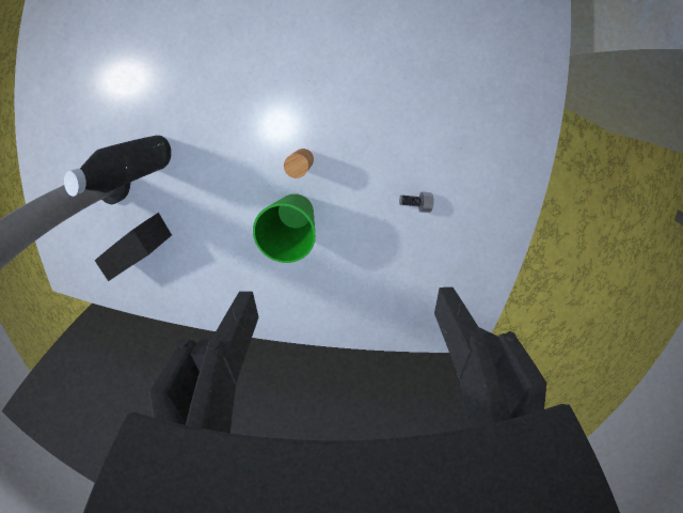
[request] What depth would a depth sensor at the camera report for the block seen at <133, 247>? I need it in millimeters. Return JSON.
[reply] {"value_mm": 378}
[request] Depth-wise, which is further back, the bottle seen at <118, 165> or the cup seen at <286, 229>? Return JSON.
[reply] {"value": "cup"}
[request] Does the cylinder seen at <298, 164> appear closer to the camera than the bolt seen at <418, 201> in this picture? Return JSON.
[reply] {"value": true}
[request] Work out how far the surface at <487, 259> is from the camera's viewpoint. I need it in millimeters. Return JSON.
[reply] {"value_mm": 460}
